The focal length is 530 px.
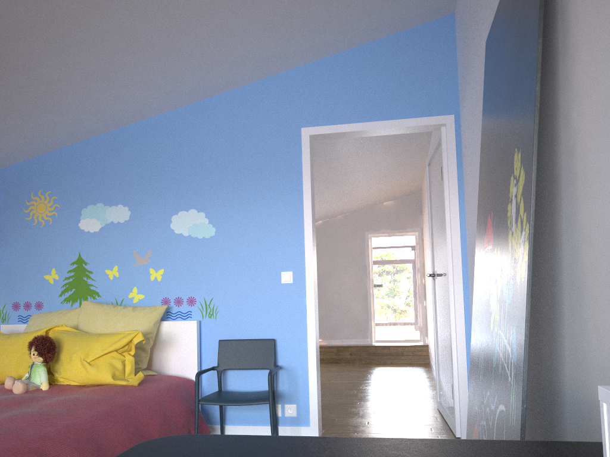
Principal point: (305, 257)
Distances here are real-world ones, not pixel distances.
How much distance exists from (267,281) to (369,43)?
179 cm

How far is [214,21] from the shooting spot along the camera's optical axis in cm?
294

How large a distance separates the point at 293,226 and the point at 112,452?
6.04 feet

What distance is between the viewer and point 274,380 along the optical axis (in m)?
3.61

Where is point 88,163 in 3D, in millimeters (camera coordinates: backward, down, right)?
(-3975, -706, -1632)

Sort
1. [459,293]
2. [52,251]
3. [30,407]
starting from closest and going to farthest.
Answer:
[30,407] < [459,293] < [52,251]

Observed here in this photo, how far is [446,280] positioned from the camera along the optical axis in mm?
3674

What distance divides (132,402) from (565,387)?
2.19 m

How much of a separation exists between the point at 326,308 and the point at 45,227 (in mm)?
6681

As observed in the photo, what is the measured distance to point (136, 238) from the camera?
3.87 m

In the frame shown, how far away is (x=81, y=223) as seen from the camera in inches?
156

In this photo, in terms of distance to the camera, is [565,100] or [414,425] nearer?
[565,100]

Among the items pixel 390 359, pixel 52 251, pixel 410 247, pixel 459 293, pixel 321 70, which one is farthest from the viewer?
pixel 410 247

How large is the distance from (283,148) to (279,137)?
84mm

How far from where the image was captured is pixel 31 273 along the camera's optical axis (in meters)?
4.01

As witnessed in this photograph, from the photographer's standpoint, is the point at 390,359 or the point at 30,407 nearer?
the point at 30,407

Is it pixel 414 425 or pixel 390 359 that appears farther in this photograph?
pixel 390 359

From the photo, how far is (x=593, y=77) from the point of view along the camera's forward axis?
44.7 inches

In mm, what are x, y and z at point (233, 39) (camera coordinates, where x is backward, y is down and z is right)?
(-3170, -1311, -428)

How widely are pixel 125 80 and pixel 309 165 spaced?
130 centimetres

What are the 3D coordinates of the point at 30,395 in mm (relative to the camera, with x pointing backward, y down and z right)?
(-2807, 735, -1460)

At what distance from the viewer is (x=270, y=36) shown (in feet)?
10.6

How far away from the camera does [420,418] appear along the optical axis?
400cm
